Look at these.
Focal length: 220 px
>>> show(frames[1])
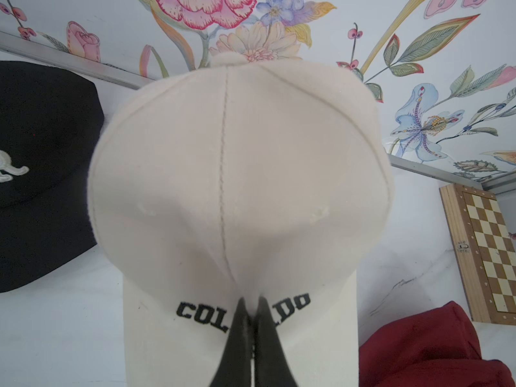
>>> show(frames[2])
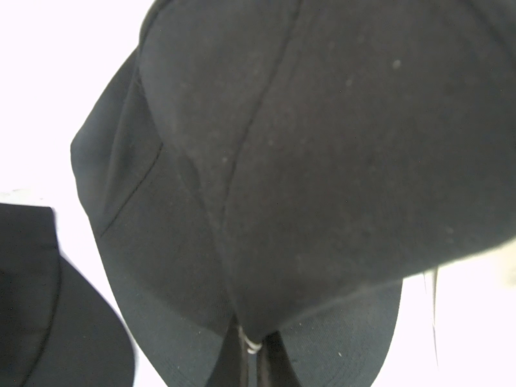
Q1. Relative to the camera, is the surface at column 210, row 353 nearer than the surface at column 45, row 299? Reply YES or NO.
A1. YES

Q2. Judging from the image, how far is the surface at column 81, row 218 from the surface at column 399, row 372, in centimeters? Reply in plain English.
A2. 30.0 centimeters

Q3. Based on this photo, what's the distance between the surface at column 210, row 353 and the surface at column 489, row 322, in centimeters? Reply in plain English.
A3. Estimated: 19.1 centimeters.

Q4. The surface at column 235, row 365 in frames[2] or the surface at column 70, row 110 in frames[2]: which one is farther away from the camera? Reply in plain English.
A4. My answer is the surface at column 70, row 110 in frames[2].

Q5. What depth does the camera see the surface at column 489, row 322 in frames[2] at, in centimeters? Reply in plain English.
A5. 15.5 centimeters.

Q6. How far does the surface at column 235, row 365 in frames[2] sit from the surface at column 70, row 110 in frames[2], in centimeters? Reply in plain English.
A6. Approximately 26.7 centimeters.

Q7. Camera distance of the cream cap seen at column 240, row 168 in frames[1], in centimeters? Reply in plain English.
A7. Estimated at 8.3 centimeters.

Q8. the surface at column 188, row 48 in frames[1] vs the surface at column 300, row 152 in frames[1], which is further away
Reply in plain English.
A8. The farther one is the surface at column 188, row 48 in frames[1].

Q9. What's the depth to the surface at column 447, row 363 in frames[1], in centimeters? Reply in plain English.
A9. 24.5 centimeters or so.

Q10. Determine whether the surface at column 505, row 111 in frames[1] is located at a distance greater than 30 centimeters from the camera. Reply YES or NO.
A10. YES

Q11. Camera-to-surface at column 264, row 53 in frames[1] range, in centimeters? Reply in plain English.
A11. About 32.7 centimeters.

